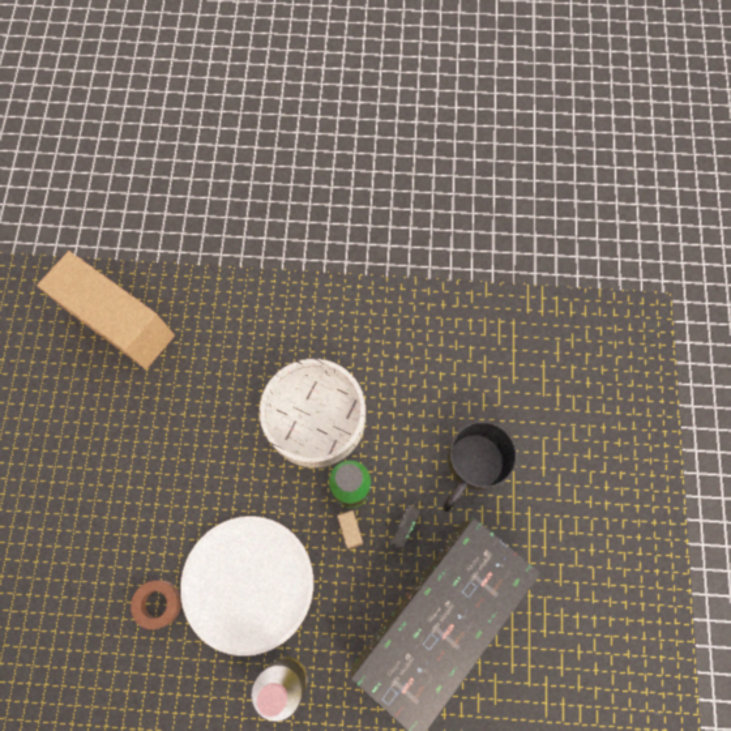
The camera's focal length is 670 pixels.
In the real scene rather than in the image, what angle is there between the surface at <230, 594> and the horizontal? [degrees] 0
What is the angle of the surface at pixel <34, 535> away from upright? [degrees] 90
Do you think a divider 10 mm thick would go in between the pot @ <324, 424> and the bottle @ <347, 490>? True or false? True
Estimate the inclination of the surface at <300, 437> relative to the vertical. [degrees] 90
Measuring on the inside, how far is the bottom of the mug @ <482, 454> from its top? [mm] 63
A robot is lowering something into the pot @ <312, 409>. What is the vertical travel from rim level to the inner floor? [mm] 50
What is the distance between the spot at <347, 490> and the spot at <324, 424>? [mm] 154
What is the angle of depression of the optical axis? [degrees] 74
